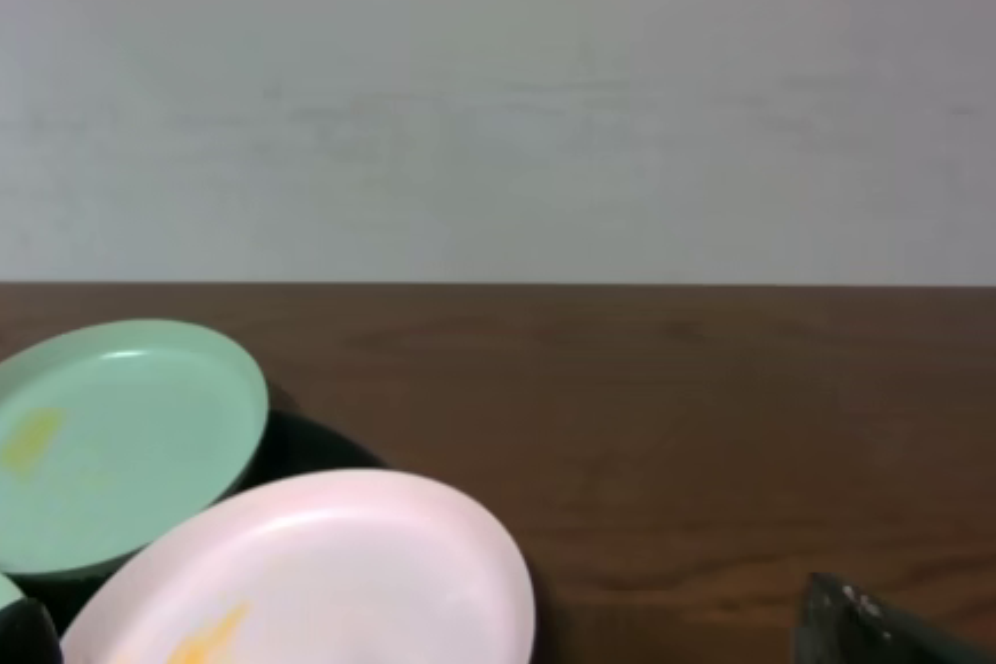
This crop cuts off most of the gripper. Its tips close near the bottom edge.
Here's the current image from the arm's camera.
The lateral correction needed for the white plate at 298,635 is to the left.
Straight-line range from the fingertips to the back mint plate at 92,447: 0.349m.
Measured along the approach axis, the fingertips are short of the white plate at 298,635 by 0.149m.
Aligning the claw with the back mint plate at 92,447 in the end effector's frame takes 0.170m to the left and 0.130m down.
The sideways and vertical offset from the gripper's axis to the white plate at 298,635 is 0.042m to the left and 0.140m down.
